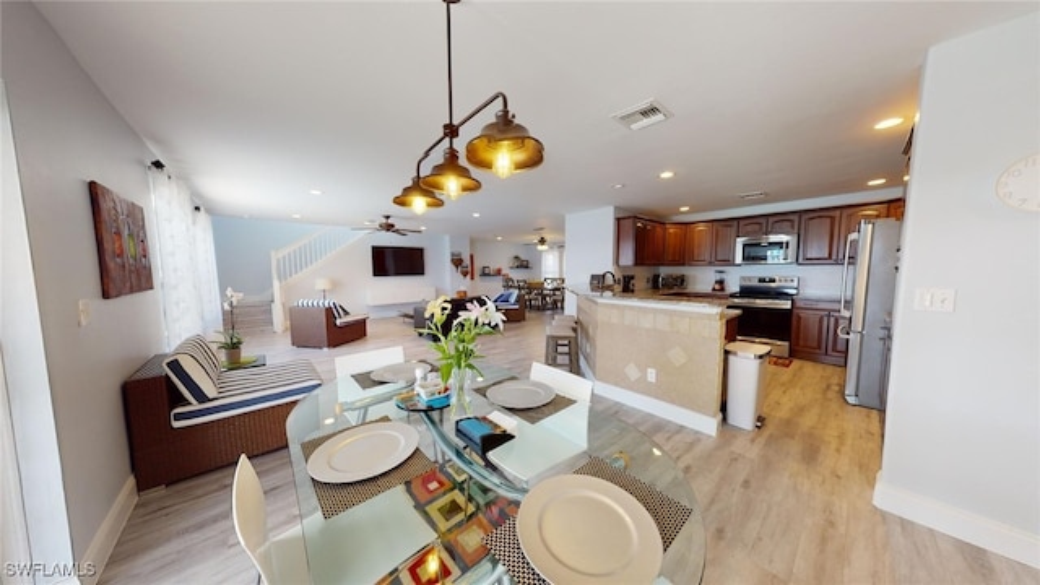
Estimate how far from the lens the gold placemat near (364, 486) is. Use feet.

Approx. 4.1 ft.

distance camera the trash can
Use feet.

Approx. 8.1 ft.

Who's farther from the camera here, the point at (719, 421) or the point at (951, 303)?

The point at (719, 421).

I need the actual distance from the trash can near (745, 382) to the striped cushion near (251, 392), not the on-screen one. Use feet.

Approx. 9.9 ft.

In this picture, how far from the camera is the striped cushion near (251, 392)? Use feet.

Approx. 7.3 ft.

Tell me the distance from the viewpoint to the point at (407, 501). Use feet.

Approx. 4.0 ft.

